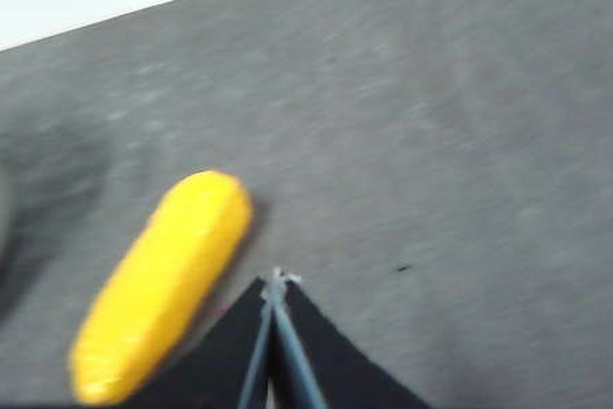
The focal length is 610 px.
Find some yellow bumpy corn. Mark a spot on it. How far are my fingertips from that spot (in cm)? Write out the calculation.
Where the fingertips would meet: pixel (284, 319), depth ~ 12.3 cm
Yellow bumpy corn: pixel (142, 311), depth ~ 27.3 cm
Forward = object depth - fingertip depth = 27.3 - 12.3 = 15.0 cm
Right of the fingertips ~ -6.2 cm
Down from the fingertips ~ 3.2 cm
Straight-line distance = sqrt(forward**2 + right**2 + down**2) = sqrt(15.0**2 + (-6.2)**2 + 3.2**2) = 16.5 cm
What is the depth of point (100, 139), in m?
0.48
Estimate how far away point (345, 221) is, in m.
0.33
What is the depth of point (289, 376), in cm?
10.1
